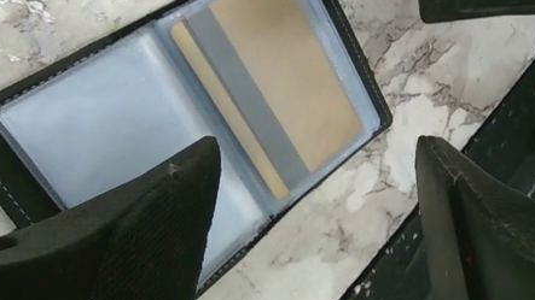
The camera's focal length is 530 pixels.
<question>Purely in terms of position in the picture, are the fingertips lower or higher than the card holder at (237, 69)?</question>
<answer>lower</answer>
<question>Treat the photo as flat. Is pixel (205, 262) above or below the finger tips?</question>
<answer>below</answer>
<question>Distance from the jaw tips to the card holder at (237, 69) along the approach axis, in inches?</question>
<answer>2.4 inches</answer>
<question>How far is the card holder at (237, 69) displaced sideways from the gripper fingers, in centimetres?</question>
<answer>3.6 centimetres left</answer>
